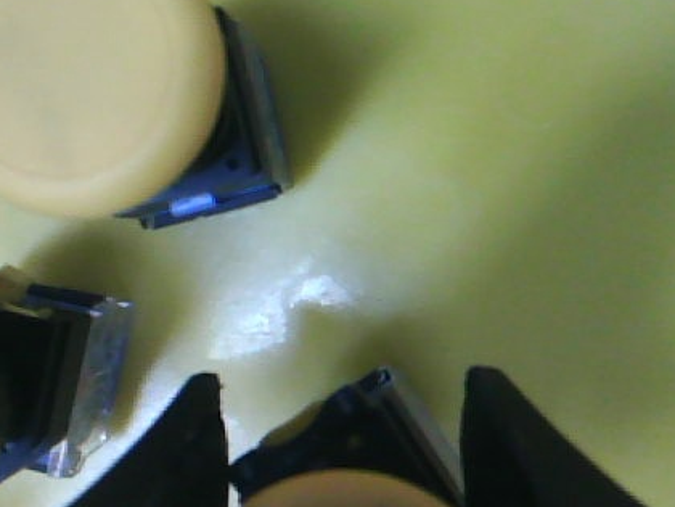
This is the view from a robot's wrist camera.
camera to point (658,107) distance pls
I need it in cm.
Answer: about 16.7 cm
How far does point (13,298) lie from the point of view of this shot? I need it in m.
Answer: about 0.146 m
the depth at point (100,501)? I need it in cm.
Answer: about 8.1 cm
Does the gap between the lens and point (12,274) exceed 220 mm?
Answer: no
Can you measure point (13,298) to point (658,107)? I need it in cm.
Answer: about 13.4 cm
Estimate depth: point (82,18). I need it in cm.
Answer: about 10.0 cm
